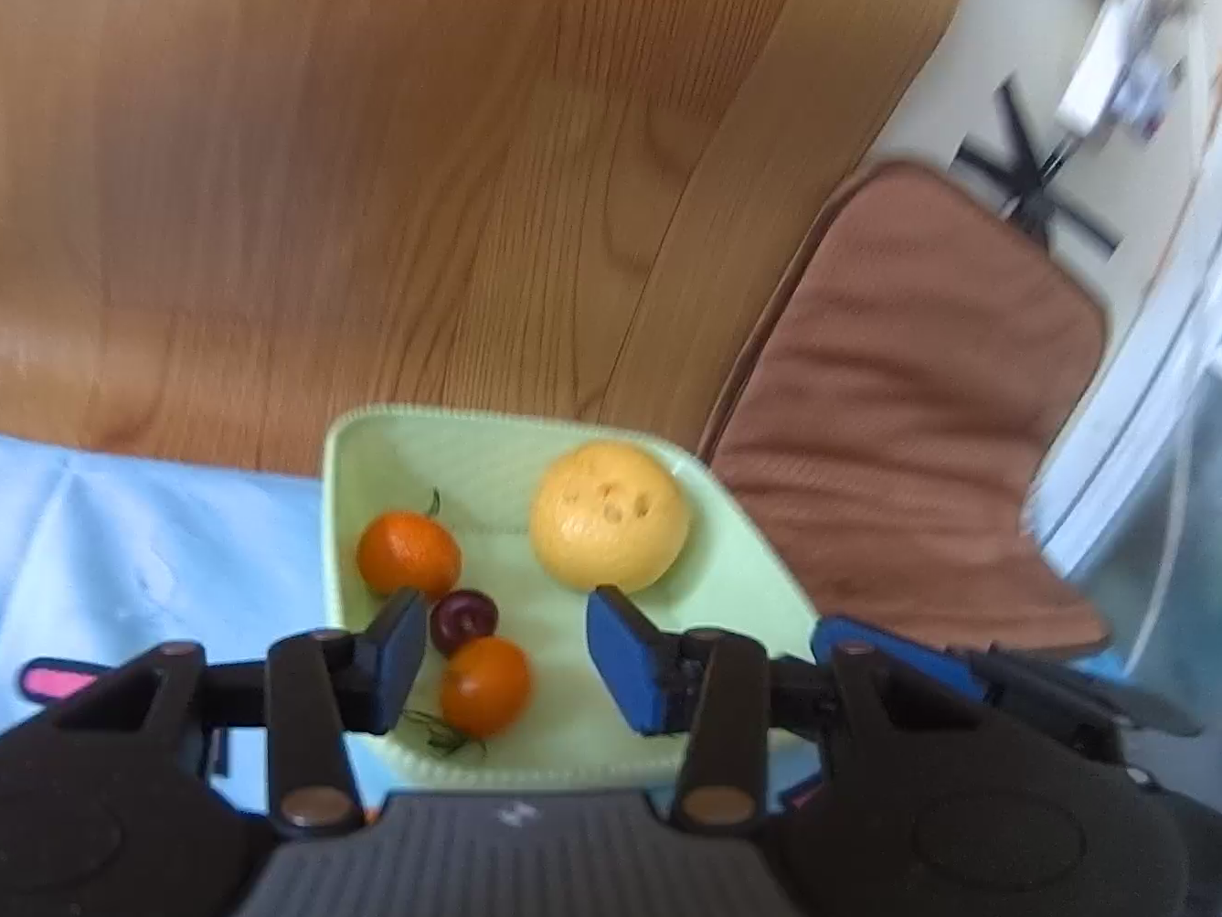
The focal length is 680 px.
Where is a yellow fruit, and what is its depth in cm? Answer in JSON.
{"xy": [609, 515], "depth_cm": 26.3}
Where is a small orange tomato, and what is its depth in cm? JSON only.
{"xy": [487, 679], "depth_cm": 20.6}
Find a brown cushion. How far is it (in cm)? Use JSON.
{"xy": [908, 382], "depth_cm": 37.8}
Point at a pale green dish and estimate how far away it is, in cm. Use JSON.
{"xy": [386, 456], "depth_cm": 27.6}
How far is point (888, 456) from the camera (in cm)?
41.2
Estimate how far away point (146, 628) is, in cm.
20.7
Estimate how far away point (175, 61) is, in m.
0.218
